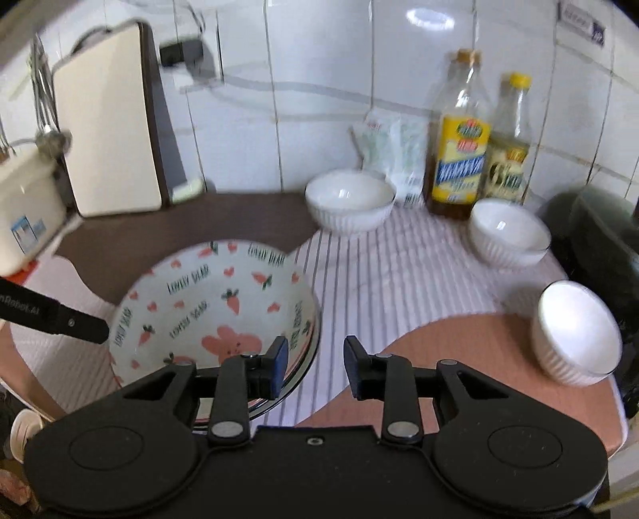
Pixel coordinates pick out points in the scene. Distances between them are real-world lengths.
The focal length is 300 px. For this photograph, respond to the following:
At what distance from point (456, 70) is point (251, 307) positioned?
16.02 inches

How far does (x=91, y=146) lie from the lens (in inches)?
16.33

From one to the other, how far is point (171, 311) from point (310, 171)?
0.33 meters

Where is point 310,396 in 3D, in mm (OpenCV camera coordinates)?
(-5, 101, 237)

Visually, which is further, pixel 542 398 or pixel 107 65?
pixel 107 65

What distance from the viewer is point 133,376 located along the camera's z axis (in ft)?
0.69

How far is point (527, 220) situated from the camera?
336 mm

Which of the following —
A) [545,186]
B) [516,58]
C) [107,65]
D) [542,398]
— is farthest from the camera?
[545,186]

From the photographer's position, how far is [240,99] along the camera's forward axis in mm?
403

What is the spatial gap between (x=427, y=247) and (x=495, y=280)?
102 millimetres

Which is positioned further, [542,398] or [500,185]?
[500,185]

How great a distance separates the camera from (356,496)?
0.04 metres

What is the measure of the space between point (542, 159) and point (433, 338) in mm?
407

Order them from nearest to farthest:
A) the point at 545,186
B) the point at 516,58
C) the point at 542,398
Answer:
the point at 542,398 < the point at 516,58 < the point at 545,186

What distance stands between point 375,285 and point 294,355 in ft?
0.47

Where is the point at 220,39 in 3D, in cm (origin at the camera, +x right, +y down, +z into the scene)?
(-14.7, -36.1, 33.0)

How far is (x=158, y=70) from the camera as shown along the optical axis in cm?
35.8

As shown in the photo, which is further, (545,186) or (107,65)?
(545,186)

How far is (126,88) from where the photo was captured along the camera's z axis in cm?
34.9

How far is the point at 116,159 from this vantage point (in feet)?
1.41

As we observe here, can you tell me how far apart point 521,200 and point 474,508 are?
57.3 centimetres

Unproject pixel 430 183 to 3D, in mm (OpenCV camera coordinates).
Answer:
(177, -145, 426)

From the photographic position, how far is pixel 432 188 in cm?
41.5
